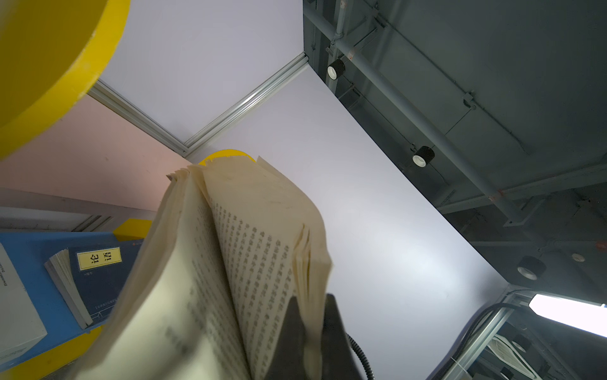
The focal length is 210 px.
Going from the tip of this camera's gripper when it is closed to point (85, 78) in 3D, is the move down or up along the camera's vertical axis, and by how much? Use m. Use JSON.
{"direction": "up", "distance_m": 0.103}

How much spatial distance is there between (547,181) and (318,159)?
2255mm

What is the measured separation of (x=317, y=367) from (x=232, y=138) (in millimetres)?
799

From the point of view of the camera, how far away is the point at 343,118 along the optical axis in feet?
2.664

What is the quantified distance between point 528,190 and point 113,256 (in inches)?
112.89

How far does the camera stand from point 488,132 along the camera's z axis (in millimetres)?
2312

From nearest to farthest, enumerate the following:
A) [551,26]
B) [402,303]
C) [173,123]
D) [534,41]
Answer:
[173,123], [402,303], [551,26], [534,41]

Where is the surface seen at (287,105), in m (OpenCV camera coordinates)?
(-0.074, -0.292, 0.815)

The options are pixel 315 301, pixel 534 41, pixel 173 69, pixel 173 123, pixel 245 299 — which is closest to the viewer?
pixel 315 301

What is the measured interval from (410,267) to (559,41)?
2.081 meters

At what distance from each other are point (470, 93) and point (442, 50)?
51.4 centimetres

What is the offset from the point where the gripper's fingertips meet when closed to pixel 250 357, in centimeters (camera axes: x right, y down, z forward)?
(-2.6, 2.4, 0.7)

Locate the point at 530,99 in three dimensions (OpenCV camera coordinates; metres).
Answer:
(1.949, -0.716, 1.856)

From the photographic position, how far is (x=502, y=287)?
68.8 cm

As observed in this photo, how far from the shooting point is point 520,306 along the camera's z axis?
612mm

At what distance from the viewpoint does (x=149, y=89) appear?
50.7cm

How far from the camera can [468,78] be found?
86.53 inches

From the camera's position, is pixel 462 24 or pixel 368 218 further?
pixel 462 24

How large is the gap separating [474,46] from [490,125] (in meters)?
0.769

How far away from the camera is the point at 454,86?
93.09 inches

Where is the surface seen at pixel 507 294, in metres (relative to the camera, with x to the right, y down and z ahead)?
(0.620, 0.309, 0.659)

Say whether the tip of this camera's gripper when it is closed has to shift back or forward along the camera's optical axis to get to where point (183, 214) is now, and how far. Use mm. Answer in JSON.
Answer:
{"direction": "forward", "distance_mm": 25}

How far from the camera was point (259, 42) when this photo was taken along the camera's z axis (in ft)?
2.086

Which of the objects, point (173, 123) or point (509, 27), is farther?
point (509, 27)

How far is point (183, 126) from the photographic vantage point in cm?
66.7

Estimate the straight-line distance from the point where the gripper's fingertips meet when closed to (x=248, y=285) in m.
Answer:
0.032

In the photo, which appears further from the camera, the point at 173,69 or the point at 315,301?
the point at 173,69
